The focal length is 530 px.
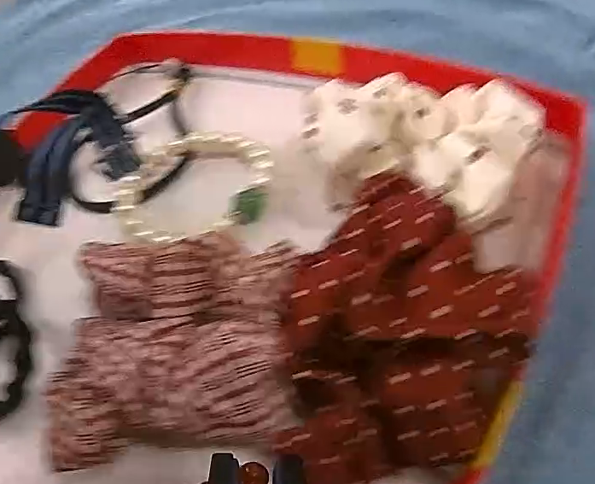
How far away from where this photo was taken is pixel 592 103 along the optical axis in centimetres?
22.2

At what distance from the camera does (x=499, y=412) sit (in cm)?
11.5

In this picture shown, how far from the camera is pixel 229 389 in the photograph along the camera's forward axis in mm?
132

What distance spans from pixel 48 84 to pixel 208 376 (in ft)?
0.944

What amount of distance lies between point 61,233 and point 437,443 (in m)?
0.184

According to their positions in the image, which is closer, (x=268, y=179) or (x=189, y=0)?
(x=268, y=179)

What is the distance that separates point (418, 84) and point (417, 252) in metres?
0.125

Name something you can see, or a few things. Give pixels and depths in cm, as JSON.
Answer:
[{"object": "strap", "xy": [40, 180], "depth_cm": 19.0}]

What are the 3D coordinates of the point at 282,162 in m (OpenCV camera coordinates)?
(-0.006, -0.033, 0.219)

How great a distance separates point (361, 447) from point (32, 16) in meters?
0.495

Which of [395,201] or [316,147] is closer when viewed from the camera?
[395,201]

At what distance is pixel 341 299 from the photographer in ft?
0.428

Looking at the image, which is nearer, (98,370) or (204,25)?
(98,370)

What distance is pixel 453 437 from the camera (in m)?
0.111

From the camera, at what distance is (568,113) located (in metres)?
0.185

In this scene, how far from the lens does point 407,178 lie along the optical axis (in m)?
0.157

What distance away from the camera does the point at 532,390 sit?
14.9 centimetres

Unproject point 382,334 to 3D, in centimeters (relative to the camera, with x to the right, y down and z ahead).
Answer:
(1.9, 2.0, 11.4)
